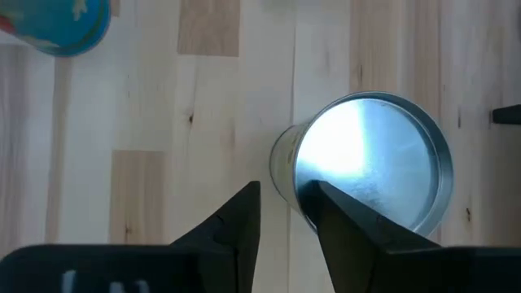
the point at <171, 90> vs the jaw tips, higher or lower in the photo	higher
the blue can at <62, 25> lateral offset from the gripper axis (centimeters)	left: 14
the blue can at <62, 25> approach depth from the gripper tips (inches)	3
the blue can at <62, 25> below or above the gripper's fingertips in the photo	above
